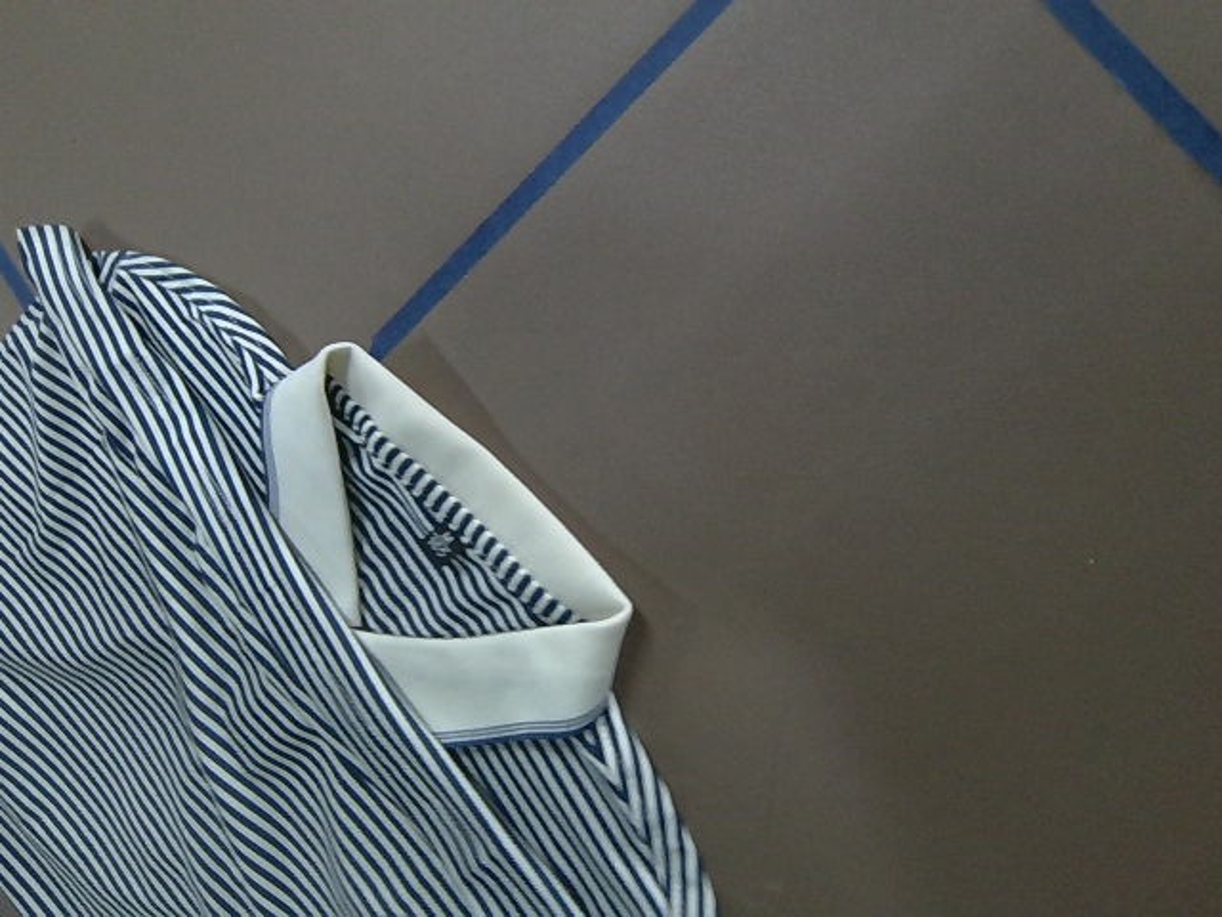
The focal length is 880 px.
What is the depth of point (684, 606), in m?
0.313
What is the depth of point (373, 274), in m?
0.359
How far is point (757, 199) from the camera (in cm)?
30.2
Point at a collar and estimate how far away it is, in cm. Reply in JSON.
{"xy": [541, 679], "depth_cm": 30.7}
